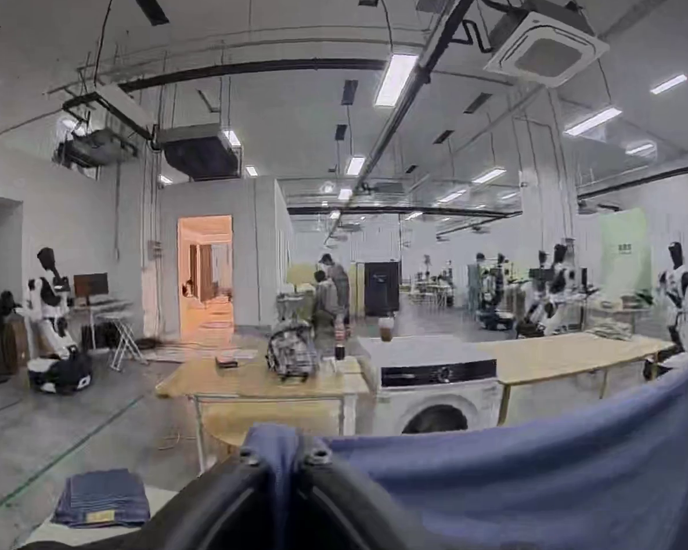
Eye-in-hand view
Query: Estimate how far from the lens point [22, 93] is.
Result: It's about 3769 mm away.
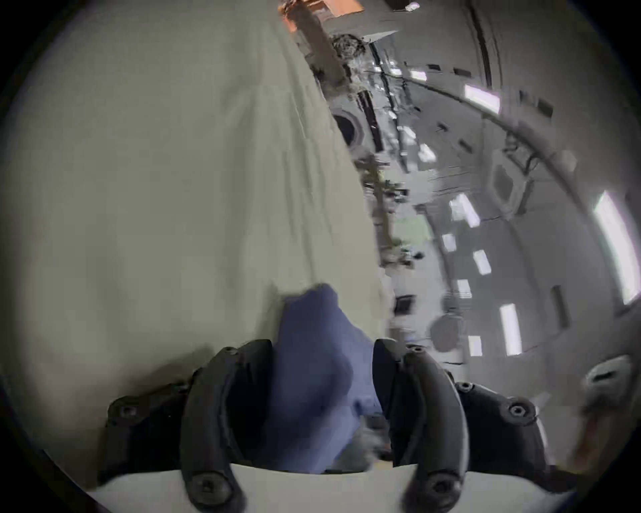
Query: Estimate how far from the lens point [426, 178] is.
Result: It's about 6033 mm away.
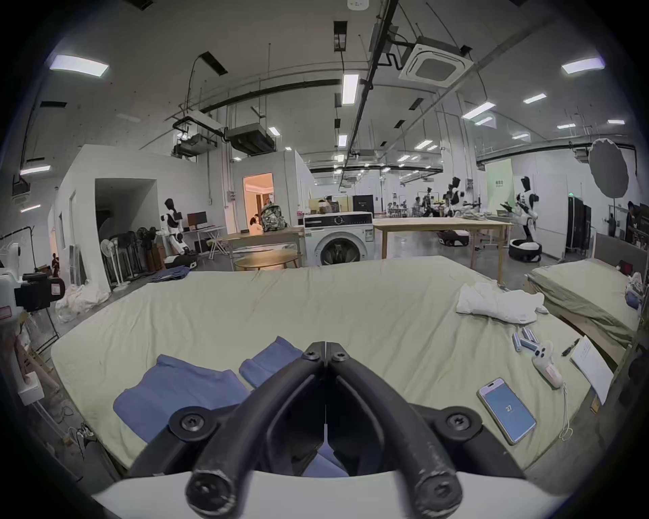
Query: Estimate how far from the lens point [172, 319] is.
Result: It's about 565 mm away.
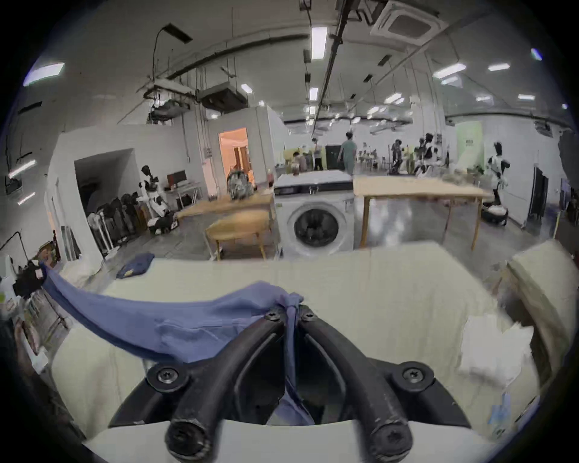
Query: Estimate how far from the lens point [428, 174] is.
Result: It's about 2864 mm away.
